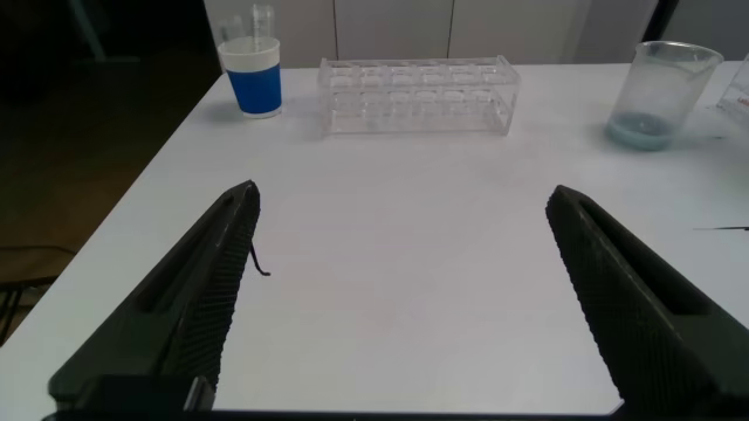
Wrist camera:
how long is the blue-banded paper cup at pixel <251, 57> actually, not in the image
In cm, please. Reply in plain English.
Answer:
10.3 cm, roughly.
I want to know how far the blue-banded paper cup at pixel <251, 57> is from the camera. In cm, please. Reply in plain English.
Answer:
Depth: 46.5 cm.
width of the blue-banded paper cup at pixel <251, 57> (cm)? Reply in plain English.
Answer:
Best guess: 6.3 cm.
